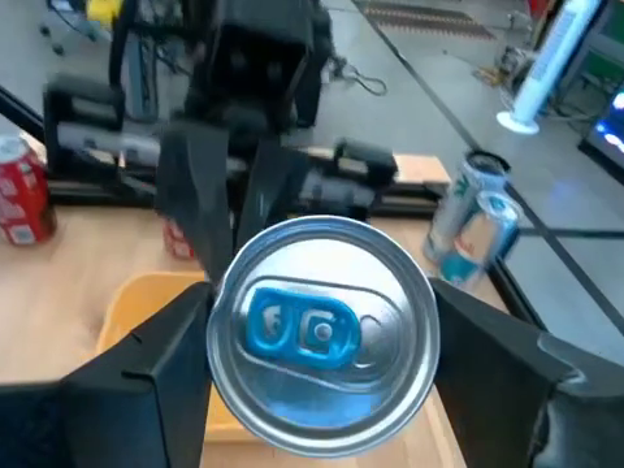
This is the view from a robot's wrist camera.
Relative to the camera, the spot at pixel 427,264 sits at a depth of 0.599 m.
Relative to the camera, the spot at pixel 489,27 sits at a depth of 4.511 m.
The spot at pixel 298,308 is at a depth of 0.092 m.
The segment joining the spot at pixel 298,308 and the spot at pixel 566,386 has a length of 0.050 m.
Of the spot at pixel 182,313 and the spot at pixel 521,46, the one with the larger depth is the spot at pixel 521,46.
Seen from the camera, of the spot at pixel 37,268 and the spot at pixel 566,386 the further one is the spot at pixel 37,268.
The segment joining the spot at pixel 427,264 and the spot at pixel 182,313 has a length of 0.550 m.
